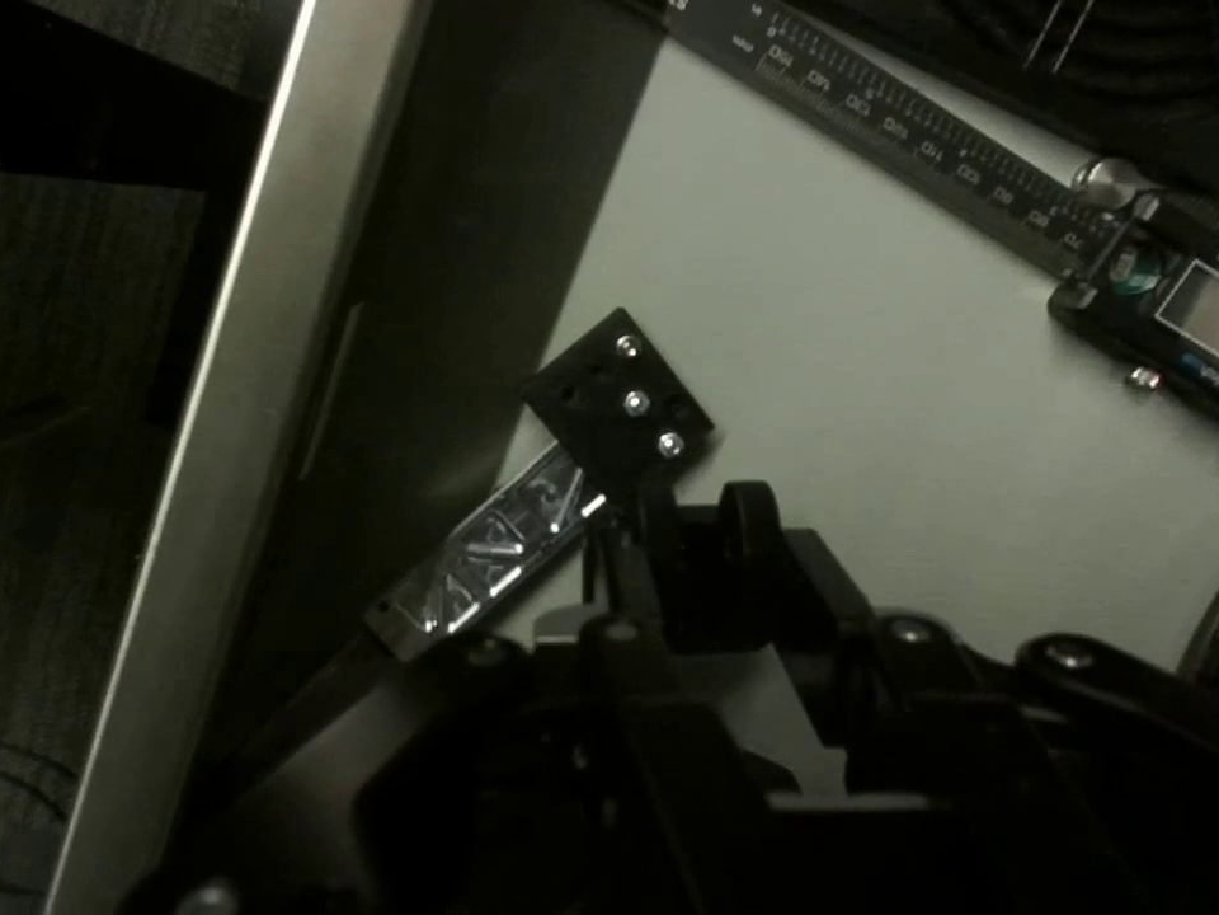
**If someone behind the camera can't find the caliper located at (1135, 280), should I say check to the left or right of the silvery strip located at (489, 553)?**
Right.

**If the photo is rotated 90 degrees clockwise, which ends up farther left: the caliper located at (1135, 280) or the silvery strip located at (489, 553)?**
The silvery strip.

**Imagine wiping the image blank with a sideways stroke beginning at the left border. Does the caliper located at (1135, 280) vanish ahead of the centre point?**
No.

